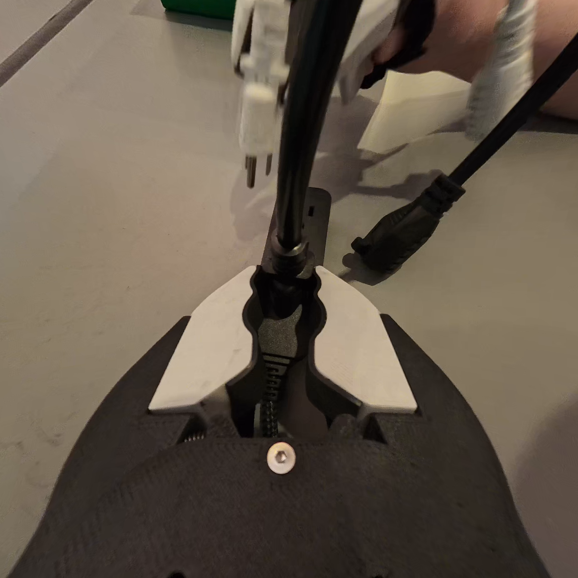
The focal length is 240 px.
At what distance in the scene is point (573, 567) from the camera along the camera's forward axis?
118mm

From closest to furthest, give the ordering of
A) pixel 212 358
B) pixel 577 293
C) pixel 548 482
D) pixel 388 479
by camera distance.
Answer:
pixel 388 479
pixel 212 358
pixel 548 482
pixel 577 293

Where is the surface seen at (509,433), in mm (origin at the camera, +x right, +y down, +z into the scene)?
(127, 83, 139)

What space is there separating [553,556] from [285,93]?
258 mm

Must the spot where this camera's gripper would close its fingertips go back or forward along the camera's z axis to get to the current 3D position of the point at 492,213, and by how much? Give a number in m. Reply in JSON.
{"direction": "forward", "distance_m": 0.053}

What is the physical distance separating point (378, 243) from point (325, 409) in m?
0.113

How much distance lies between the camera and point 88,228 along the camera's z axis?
0.599 feet

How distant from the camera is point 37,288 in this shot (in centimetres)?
16.4

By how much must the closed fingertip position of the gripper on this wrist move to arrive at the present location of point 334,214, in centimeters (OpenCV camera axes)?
(3.7, -5.1, 4.9)

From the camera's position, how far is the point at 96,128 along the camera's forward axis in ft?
0.726

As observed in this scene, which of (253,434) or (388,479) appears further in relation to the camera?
(253,434)

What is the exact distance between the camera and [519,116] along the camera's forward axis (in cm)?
10.6

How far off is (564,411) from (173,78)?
41.9 cm

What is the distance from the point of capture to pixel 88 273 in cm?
16.9

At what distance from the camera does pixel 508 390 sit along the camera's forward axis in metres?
0.148

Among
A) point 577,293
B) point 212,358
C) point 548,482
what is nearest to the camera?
point 212,358

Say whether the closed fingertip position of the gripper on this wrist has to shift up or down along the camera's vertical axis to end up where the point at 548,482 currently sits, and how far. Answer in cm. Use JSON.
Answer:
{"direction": "down", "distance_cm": 11.3}

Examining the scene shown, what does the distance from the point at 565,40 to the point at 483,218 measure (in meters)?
0.140

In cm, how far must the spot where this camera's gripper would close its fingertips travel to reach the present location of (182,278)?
7.8

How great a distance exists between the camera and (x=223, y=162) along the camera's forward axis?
21.0cm

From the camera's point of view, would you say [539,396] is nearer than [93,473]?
No

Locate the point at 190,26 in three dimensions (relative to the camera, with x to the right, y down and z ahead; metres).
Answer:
(-0.117, -0.311, 0.287)

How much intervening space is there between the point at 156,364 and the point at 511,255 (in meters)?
0.240

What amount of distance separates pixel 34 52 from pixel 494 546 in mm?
482

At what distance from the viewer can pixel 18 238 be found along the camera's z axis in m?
0.177

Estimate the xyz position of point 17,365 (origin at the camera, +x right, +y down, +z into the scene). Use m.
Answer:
(-0.163, 0.046, 0.146)

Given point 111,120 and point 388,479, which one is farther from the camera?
point 111,120
